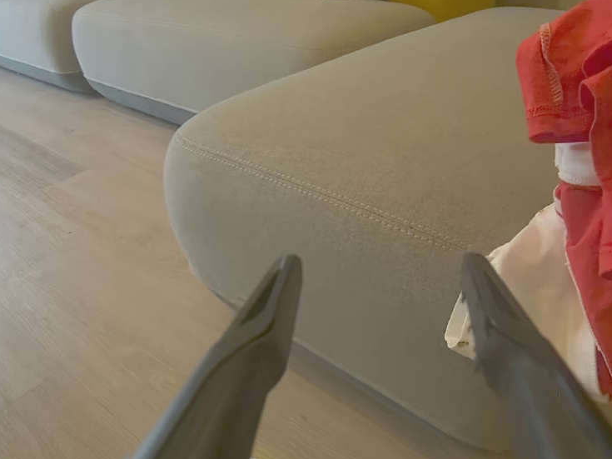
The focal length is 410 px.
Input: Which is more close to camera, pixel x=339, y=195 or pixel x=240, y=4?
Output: pixel x=339, y=195
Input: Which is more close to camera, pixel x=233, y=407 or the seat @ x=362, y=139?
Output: pixel x=233, y=407
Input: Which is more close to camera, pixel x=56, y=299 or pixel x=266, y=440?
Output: pixel x=266, y=440
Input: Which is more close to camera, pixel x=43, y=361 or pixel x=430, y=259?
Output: pixel x=430, y=259
